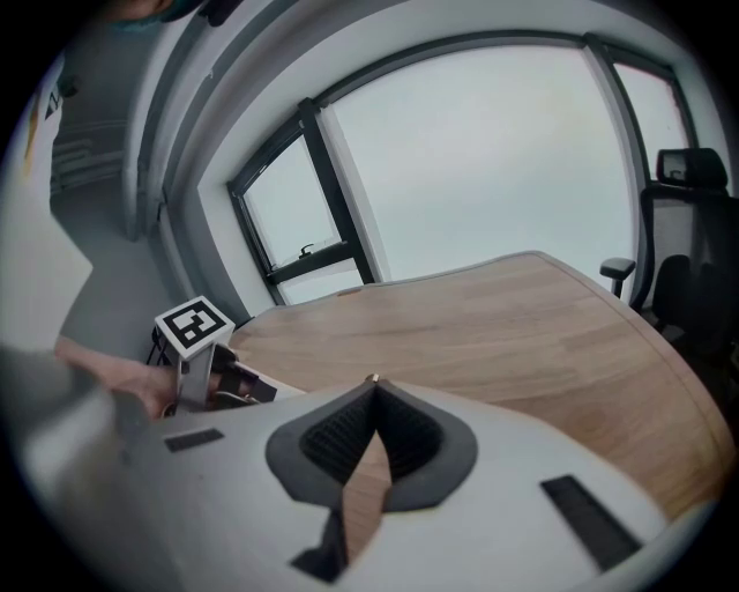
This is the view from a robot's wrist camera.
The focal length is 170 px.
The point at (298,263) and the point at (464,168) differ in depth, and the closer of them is the point at (464,168).
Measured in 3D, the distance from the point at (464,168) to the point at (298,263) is 115.2 centimetres.
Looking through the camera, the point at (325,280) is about 117.5 centimetres away.
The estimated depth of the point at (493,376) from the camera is 17.2 centimetres.
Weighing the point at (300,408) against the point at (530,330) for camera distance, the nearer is the point at (300,408).
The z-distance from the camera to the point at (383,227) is 91.8 centimetres.
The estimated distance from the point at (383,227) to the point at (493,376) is 88.0 centimetres.
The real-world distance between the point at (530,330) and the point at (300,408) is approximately 29.8 centimetres.
